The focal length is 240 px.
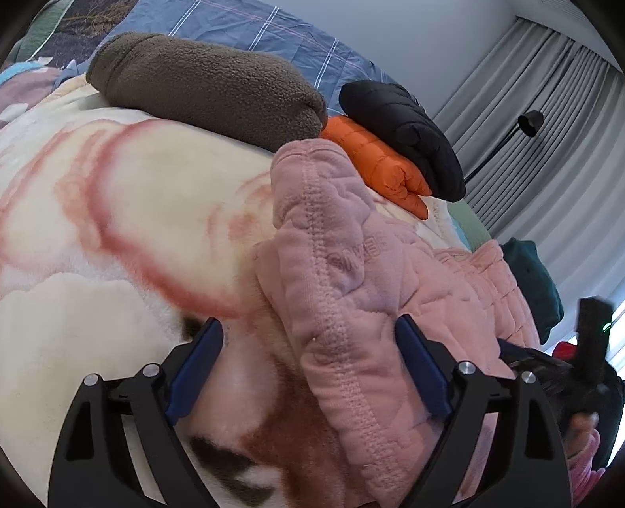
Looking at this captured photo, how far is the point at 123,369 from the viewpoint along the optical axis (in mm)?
66

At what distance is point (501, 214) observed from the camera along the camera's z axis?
982 millimetres

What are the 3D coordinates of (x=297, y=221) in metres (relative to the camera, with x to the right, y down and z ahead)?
(-0.006, -0.013, 0.099)

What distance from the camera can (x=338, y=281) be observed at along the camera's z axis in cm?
9.6

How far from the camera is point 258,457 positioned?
7.2cm

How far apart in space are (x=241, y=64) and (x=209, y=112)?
7.7cm

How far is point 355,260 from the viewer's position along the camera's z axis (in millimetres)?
102

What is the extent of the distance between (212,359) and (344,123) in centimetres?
54.1

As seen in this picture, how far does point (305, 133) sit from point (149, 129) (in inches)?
7.23

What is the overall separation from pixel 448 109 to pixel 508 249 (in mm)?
1337

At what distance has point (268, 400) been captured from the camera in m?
0.094

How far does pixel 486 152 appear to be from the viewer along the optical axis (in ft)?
3.543

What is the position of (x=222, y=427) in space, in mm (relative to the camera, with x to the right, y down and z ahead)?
(-37, 72, 76)

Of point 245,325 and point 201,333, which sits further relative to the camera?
point 245,325

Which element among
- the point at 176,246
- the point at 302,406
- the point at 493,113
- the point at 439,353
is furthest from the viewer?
the point at 493,113

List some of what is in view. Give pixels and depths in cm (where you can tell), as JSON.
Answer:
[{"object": "folded orange jacket", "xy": [378, 157], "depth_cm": 40.9}, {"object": "folded brown fleece", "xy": [211, 83], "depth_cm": 21.6}, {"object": "black jacket", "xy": [405, 126], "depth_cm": 37.7}, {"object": "dark teal garment", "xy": [532, 280]}, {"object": "pink quilted garment", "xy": [353, 280], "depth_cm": 10.1}]

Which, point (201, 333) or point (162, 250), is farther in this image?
point (162, 250)

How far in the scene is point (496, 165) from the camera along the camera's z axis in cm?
101.9
